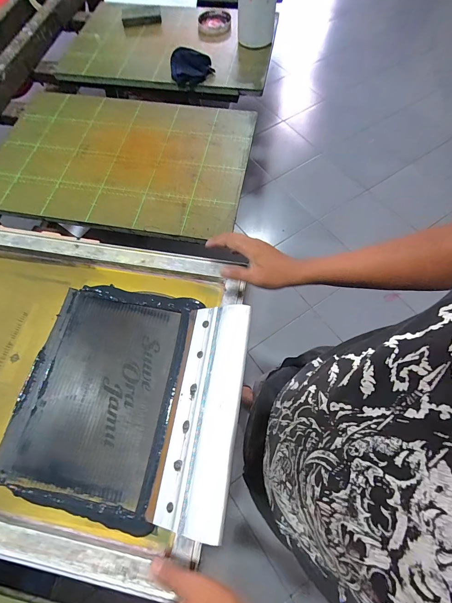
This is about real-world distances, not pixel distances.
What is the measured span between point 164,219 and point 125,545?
53.8 centimetres

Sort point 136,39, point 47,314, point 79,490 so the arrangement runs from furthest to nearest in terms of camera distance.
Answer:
point 136,39 > point 47,314 > point 79,490

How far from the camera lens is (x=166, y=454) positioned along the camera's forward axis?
1.351 feet

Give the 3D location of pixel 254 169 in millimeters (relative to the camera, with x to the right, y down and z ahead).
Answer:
(170, -804, 1851)

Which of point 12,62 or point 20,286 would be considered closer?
point 20,286

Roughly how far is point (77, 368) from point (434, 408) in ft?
1.549

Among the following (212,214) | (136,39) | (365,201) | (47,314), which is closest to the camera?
(47,314)

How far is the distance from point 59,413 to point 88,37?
102.7cm

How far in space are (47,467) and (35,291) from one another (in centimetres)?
29.5

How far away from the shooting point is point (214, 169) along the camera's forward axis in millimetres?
678

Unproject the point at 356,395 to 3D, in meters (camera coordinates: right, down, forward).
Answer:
(0.115, 0.084, 0.268)

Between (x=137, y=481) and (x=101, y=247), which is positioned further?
(x=101, y=247)

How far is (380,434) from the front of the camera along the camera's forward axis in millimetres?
232

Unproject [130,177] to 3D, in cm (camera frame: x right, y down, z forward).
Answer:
(-21.2, -27.5, 66.5)

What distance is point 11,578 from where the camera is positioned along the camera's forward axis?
1.273 ft

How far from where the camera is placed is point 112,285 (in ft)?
1.789

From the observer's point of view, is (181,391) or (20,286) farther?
(20,286)

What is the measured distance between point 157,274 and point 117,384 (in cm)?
20.3

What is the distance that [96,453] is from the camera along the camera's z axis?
43.0cm

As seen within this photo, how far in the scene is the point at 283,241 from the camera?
1745 millimetres

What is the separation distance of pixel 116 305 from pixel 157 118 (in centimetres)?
49.6

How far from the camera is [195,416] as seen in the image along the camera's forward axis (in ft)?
1.348

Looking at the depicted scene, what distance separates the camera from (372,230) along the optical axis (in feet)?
6.060
